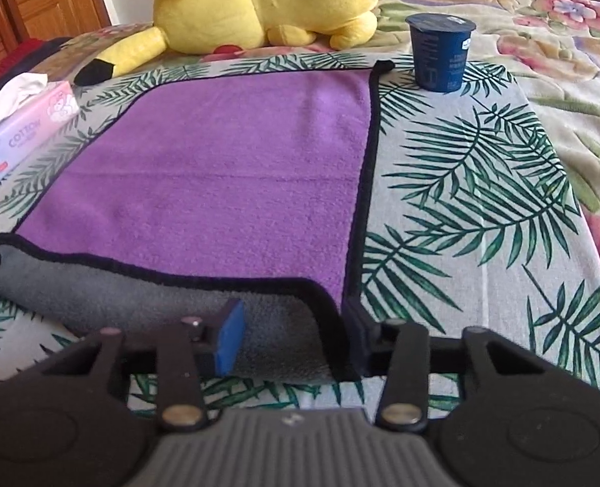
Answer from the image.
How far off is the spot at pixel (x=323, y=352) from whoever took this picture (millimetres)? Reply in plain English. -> That's 140 millimeters.
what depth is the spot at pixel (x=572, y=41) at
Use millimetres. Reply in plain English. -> 431 millimeters, roughly.
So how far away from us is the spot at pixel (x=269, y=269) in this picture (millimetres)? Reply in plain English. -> About 201 millimeters from the camera.
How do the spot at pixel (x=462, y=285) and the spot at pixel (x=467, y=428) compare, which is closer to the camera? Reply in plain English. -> It's the spot at pixel (x=467, y=428).
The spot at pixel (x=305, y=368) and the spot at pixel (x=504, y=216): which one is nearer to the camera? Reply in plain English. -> That's the spot at pixel (x=305, y=368).
